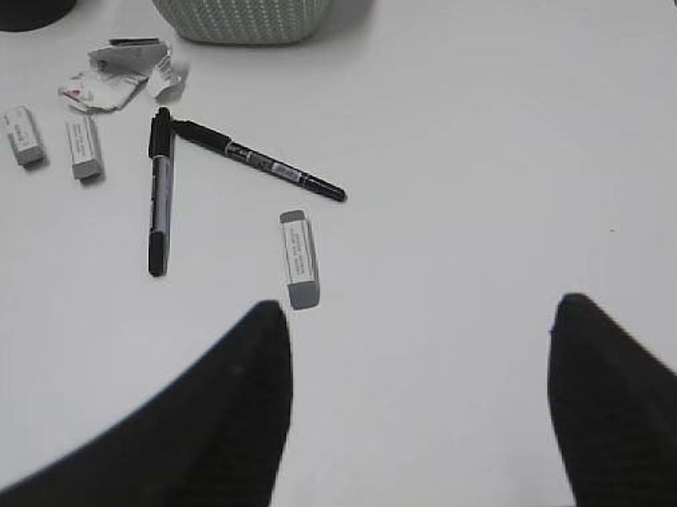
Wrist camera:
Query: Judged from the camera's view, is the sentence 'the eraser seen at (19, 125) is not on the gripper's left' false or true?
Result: false
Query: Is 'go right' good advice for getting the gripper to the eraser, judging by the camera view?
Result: no
